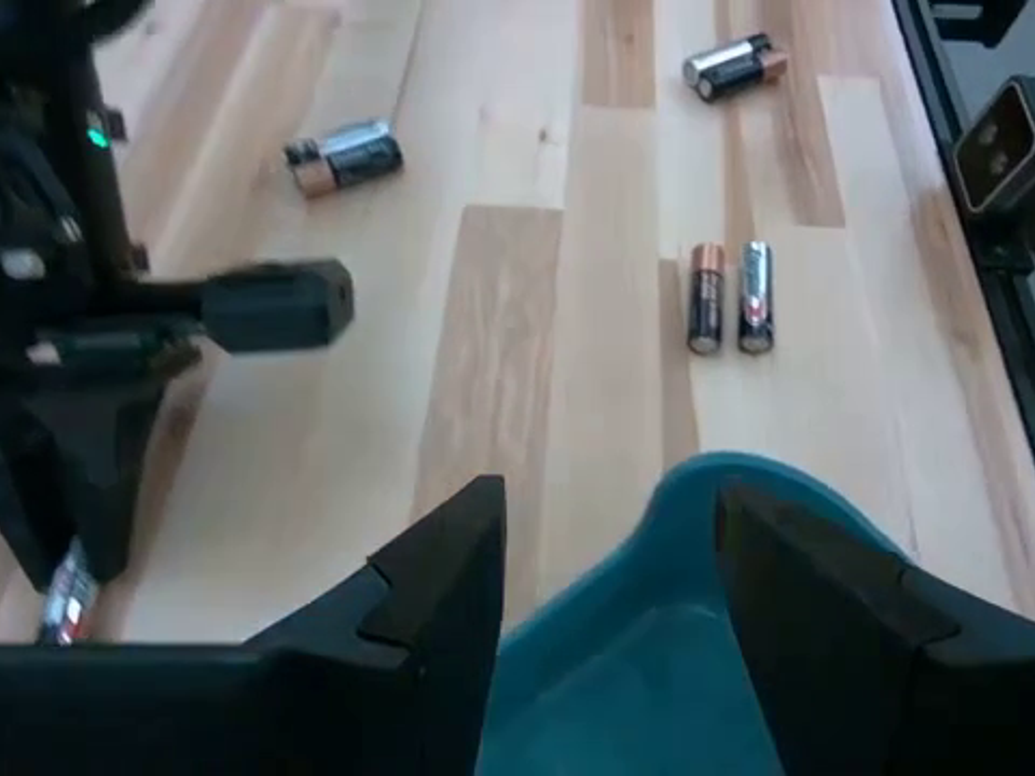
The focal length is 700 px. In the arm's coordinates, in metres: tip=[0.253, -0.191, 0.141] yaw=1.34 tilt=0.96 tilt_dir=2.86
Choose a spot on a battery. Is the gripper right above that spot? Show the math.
Battery: at (710, 255)
Spot straight below the gripper: (544, 697)
Error right in the picture ≈ 0.068 m
Error up in the picture ≈ 0.172 m
Picture right, in the arm's axes = (cos(yaw), sin(yaw)) = (cos(1.34), sin(1.34)) = (0.229, 0.973)
Picture up, in the arm's axes = (-sin(yaw), cos(yaw)) = (-0.973, 0.229)
Move = error right × picture right + error up × picture up = 0.068 × (0.229, 0.973) + 0.172 × (-0.973, 0.229) = (-0.152, 0.106) m
Target = tip + move = (0.253, -0.191) + (-0.152, 0.106) = (0.101, -0.085) m
Length of the move = √((-0.152)² + 0.106²) = 0.185 m
Lined up (within 0.02 m)? 0.185 ≥ 0.02, so no
